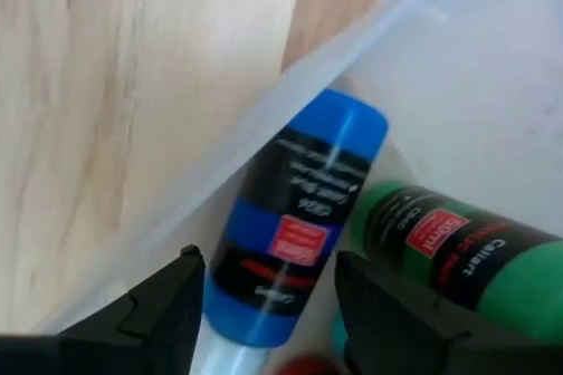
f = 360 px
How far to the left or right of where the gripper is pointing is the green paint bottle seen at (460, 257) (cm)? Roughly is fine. Right by 4 cm
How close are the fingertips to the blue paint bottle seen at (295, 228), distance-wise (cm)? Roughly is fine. 2 cm
